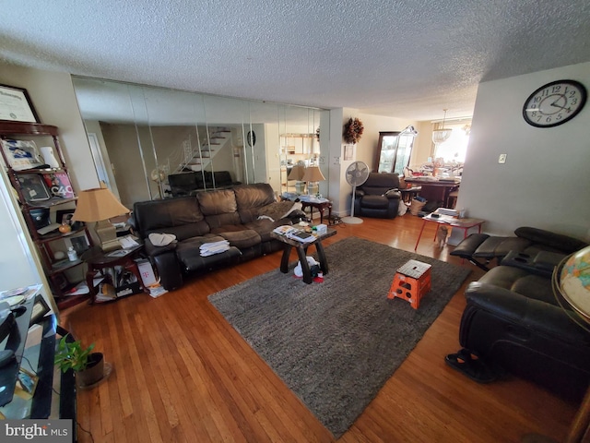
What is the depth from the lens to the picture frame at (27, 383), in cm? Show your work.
Edge pixels: (29, 371), (22, 397)
Real span parallel to the image plane ≈ 12.4 cm
Apparent span = √((29 − 22)² + (397 − 371)²) = 27 px
Focal length ≈ 220 px
Depth = focal length × real span ÷ apparent span = 220 × 12.4 ÷ 27 = 101.0 cm
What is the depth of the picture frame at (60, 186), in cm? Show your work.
Edge pixels: (43, 173), (74, 196)
Real span parallel to the image plane ≈ 37.9 cm
Apparent span = √((74 − 43)² + (196 − 173)²) = 39 px
Depth = focal length × real span ÷ apparent span = 220 × 37.9 ÷ 39 = 213.8 cm
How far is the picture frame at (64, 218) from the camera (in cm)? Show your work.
Edge pixels: (56, 211), (74, 211)
Real span parallel to the image plane ≈ 18.4 cm
Apparent span = 74 − 56 = 18 px
Depth = focal length × real span ÷ apparent span = 220 × 18.4 ÷ 18 = 224.9 cm
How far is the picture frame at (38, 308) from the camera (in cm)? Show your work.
Edge pixels: (40, 293), (34, 324)
Real span parallel to the image plane ≈ 19.1 cm
Apparent span = √((40 − 34)² + (324 − 293)²) = 32 px
Depth = focal length × real span ÷ apparent span = 220 × 19.1 ÷ 32 = 131.3 cm
